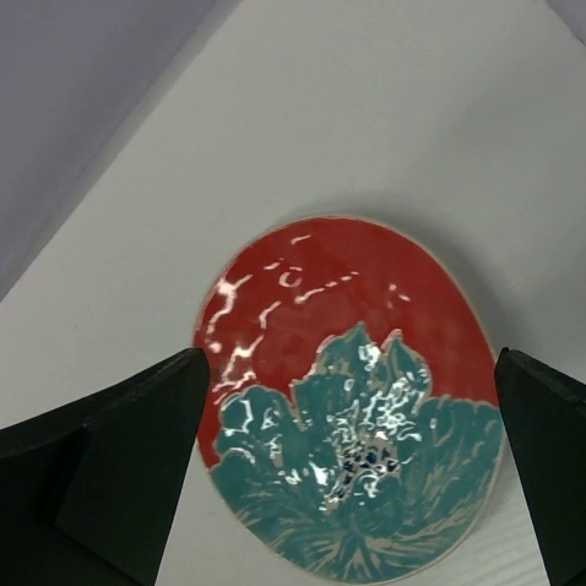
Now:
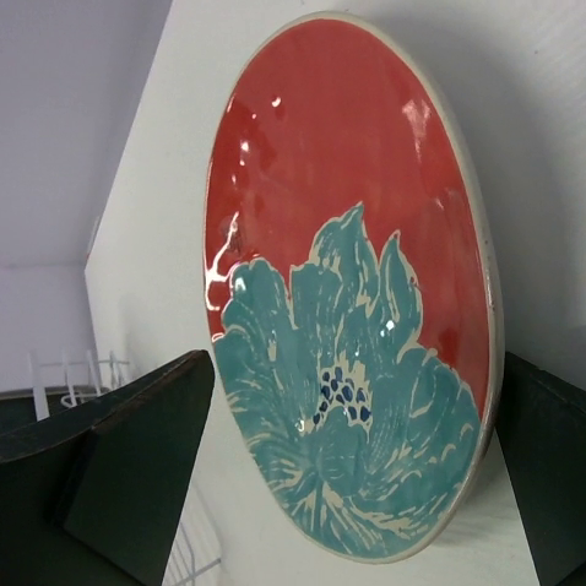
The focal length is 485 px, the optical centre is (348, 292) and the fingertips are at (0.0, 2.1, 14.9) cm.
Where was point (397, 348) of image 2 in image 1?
[412, 407]
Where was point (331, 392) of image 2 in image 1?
[354, 464]
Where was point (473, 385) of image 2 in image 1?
[489, 398]
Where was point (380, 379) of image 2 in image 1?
[402, 434]
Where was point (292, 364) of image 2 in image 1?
[304, 460]
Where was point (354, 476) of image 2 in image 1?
[395, 515]
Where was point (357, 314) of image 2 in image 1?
[371, 396]
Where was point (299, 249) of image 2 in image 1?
[301, 367]
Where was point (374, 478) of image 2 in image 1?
[415, 506]
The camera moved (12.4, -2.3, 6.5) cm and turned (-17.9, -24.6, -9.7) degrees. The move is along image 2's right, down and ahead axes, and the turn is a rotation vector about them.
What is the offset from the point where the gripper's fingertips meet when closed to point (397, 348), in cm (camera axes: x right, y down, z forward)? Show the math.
In image 1: (412, 407)
Lens distortion: small
Corrected for the turn = (412, 407) rotated by (17.9, 24.6, 9.7) degrees = (636, 287)
Parallax in x = 636 - 397 = 239 px
Pixels from centre = 636 - 348 = 288 px
Depth = (focal length × move right - pixels from centre × move ahead) / parallax = (485 × 12.4 - 288 × 6.5) / 239 = (6014 - 1872) / 239 = 4142 / 239 = 17.3 cm
Right of the camera = (x - centre x) × depth / focal length = (397 - 348) × 17.3 / 485 = 1.7 cm
Down from the camera = (y - centre y) × depth / focal length = (348 - 292) × 17.3 / 485 = 2.0 cm
From the fingertips = (right, down, depth) - fingertips = (1.7, 2.0, 17.3) - (0.0, 2.1, 14.9) = (1.7, -0.1, 2.4) cm
Is that point where the fingertips would close? no
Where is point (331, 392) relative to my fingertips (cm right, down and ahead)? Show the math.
In image 1: (354, 464)
Lens distortion: small
Corrected for the turn = (354, 464) rotated by (17.9, 24.6, 9.7) degrees = (552, 329)
Parallax in x = 552 - 331 = 221 px
Pixels from centre = 552 - 348 = 204 px
Depth = (focal length × move right - pixels from centre × move ahead) / parallax = (485 × 12.4 - 204 × 6.5) / 221 = (6014 - 1326) / 221 = 4688 / 221 = 21.2 cm
Right of the camera = (x - centre x) × depth / focal length = (331 - 348) × 21.2 / 485 = -0.7 cm
Down from the camera = (y - centre y) × depth / focal length = (392 - 292) × 21.2 / 485 = 4.4 cm
From the fingertips = (right, down, depth) - fingertips = (-0.7, 4.4, 21.2) - (0.0, 2.1, 14.9) = (-0.7, 2.3, 6.3) cm
Is that point where the fingertips would close? no
